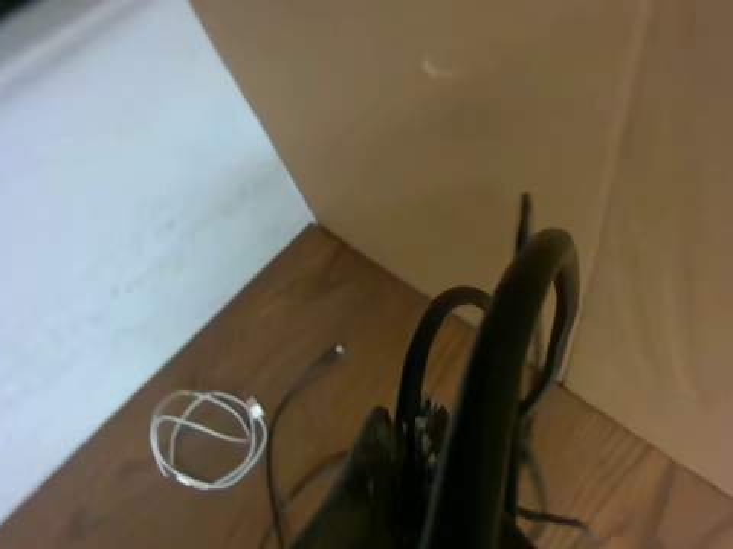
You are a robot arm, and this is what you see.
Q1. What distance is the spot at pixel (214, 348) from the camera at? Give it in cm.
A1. 66.5 centimetres

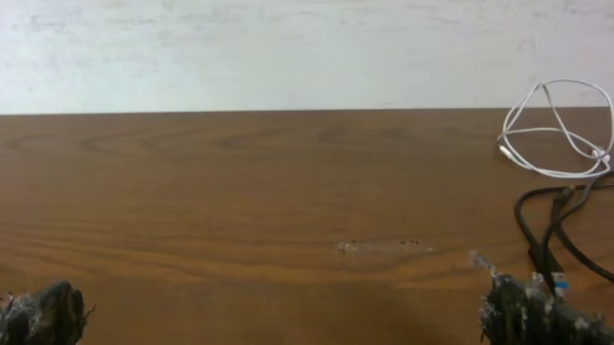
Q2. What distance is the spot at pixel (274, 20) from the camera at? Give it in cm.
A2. 54.8 centimetres

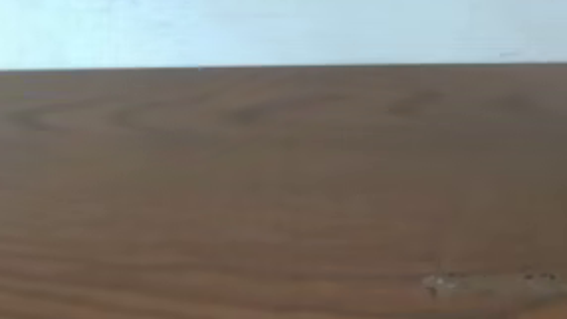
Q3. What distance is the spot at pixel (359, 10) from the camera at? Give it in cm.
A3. 58.5 centimetres

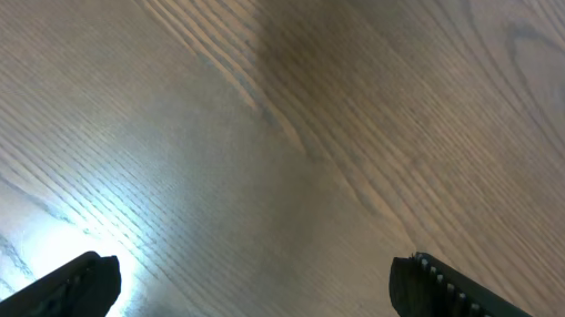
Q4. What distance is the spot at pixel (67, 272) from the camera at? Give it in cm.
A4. 7.8 centimetres

